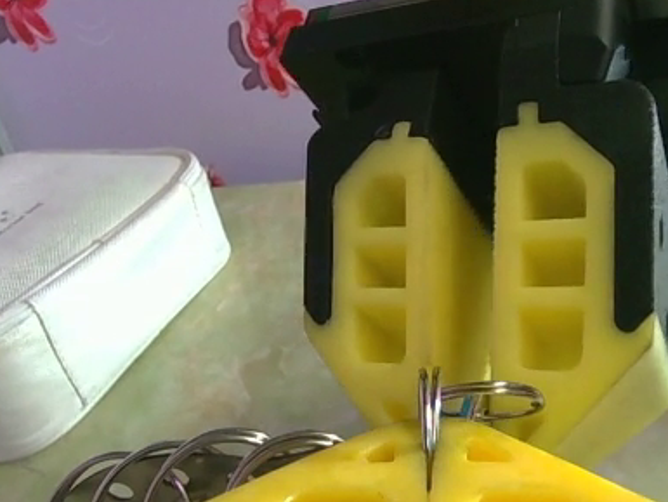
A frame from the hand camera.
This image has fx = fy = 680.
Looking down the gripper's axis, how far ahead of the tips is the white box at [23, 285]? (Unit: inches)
10.1
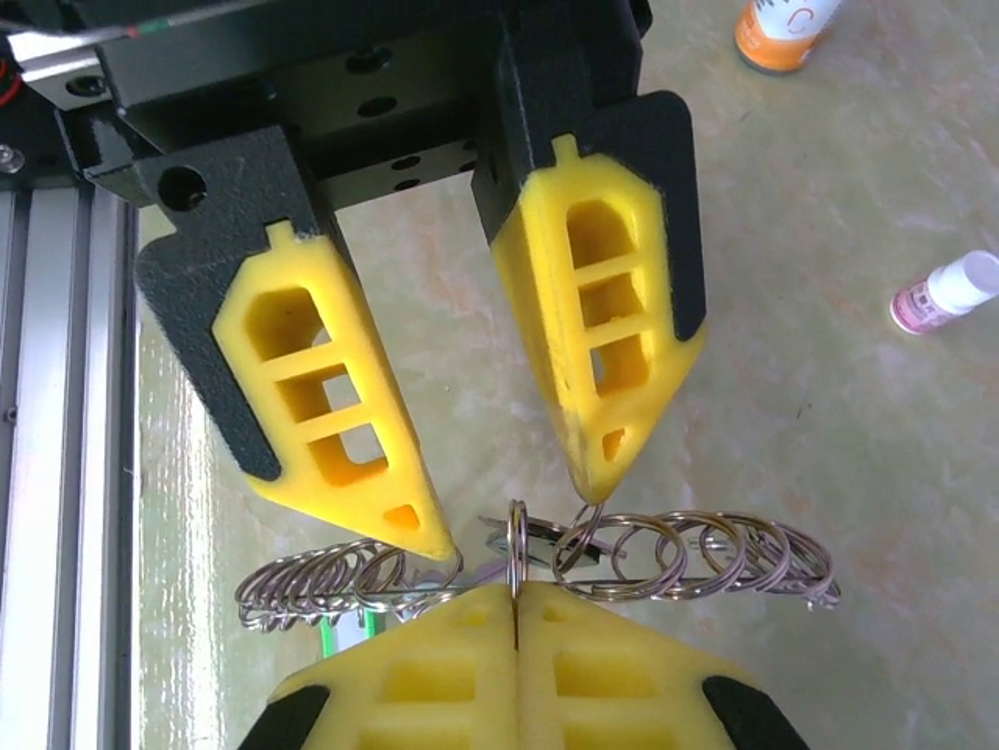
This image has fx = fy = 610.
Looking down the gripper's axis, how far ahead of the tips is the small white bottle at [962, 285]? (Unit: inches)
8.9
